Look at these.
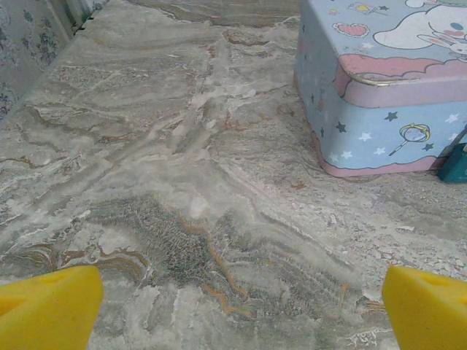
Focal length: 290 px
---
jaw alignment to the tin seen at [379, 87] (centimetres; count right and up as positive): [+6.5, +5.1]
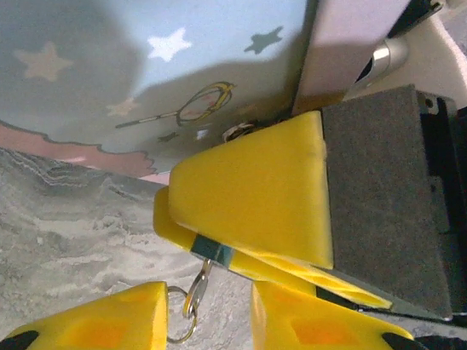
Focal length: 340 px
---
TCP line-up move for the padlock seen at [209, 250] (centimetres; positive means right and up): [+0.0, +1.6]
